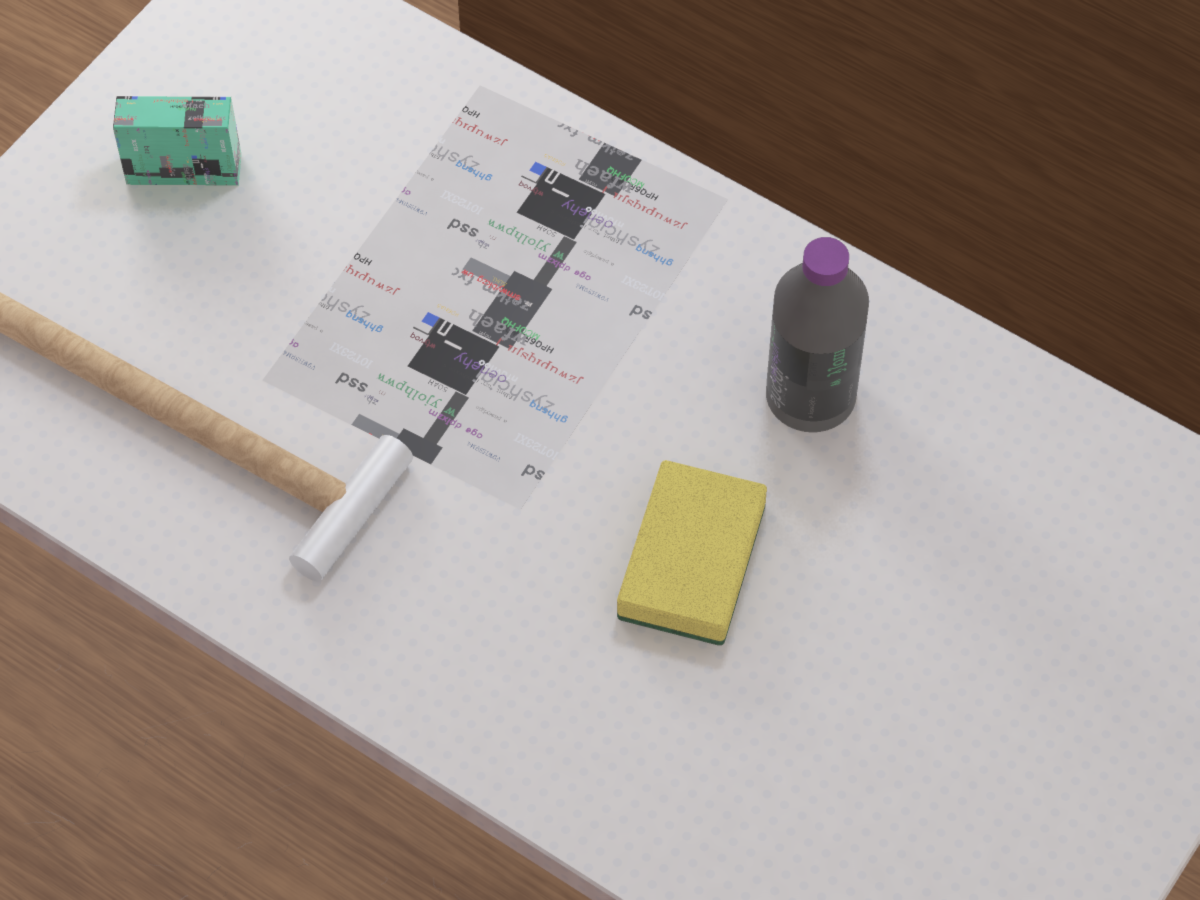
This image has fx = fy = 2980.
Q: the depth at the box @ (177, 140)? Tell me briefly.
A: The range from the camera to the box @ (177, 140) is 2.12m.
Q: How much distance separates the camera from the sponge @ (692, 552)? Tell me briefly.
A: The distance between the lens and the sponge @ (692, 552) is 1.99m.
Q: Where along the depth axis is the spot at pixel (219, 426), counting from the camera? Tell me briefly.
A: The range from the camera to the spot at pixel (219, 426) is 2.04m.
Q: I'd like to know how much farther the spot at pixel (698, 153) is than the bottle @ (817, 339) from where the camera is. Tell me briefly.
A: The depth of the spot at pixel (698, 153) exceeds that of the bottle @ (817, 339) by 0.76m.
